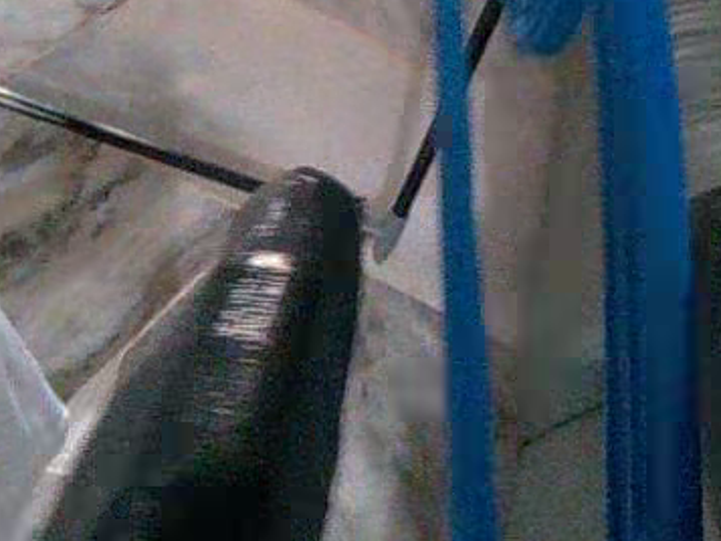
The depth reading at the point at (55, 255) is 0.789m.
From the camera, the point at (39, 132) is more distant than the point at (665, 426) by 0.748m.
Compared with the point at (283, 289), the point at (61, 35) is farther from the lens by 0.798m.
